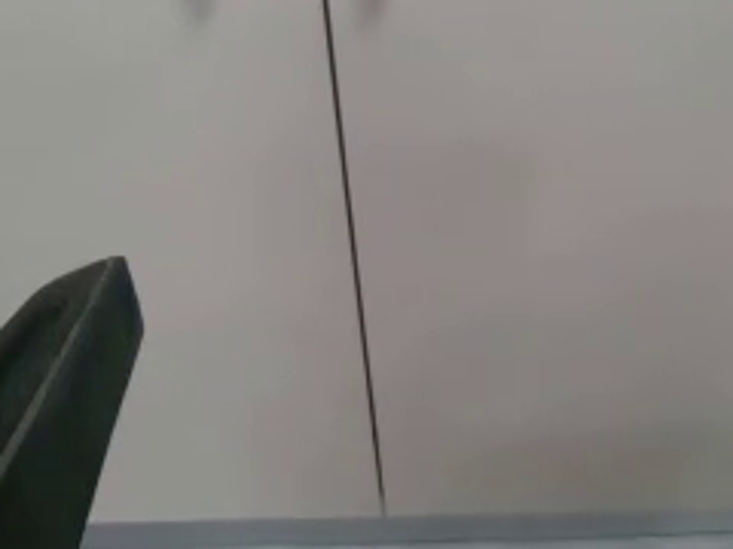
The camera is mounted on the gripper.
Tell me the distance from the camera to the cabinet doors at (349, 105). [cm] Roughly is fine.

49

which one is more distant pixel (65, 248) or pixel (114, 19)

pixel (65, 248)

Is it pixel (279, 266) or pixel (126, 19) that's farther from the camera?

pixel (279, 266)

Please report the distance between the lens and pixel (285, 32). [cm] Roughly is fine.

47

